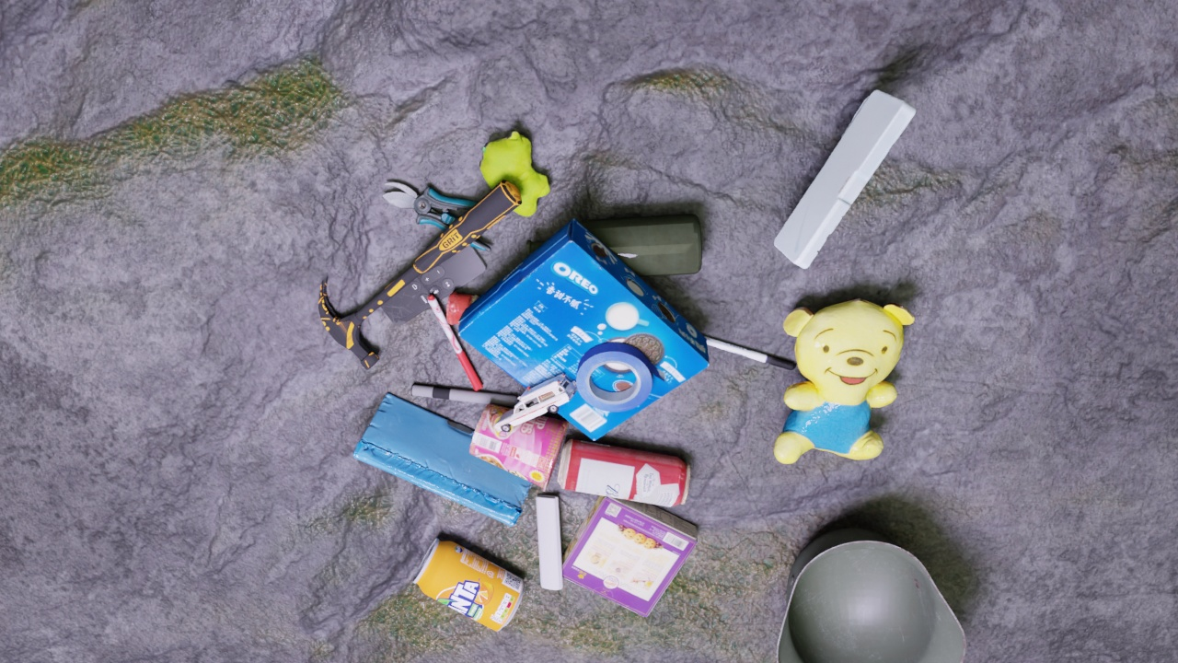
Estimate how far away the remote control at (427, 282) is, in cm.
107.2
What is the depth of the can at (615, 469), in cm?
111.3
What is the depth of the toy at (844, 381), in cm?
104.2
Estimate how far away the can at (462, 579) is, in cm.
118.0
